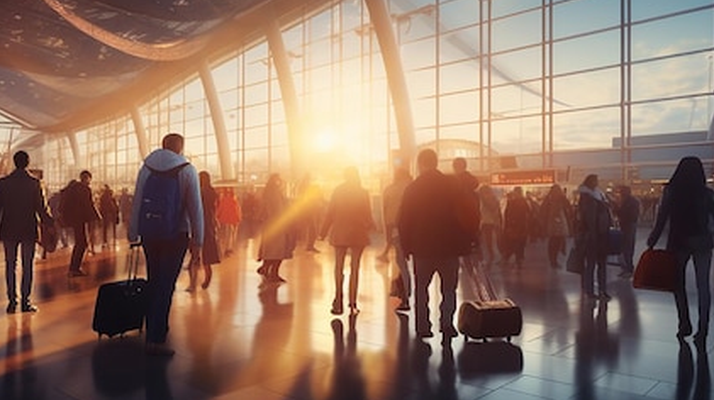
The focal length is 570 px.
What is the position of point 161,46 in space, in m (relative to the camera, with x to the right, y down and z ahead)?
(-8.35, -6.56, 23.87)

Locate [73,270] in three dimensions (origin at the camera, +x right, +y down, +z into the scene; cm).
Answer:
(-446, 111, 883)

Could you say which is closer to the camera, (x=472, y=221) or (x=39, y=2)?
(x=472, y=221)

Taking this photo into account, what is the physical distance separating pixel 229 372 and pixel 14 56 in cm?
3201

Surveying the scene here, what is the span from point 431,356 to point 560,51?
1616 cm

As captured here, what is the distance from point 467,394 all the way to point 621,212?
7675 mm

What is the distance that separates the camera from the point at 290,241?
370 inches

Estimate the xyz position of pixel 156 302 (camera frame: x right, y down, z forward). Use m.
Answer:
(-1.60, 0.81, 4.51)

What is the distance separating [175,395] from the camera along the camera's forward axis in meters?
3.53

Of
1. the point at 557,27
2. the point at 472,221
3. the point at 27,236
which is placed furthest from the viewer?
the point at 557,27

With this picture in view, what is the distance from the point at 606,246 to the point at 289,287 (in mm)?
4159

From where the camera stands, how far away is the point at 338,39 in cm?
2432

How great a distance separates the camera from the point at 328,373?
4.04 meters

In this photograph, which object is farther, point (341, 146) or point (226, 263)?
point (341, 146)

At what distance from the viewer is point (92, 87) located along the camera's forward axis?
34273 mm

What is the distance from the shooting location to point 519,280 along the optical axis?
912cm

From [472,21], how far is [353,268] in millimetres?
16427

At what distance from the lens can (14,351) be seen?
4.45 meters

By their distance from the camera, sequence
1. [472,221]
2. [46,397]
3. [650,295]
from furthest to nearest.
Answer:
[650,295] → [472,221] → [46,397]

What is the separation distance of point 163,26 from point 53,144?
130ft

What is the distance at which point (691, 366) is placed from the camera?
4386 mm

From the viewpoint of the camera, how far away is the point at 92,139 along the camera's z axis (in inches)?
1866

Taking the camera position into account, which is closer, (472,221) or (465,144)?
(472,221)
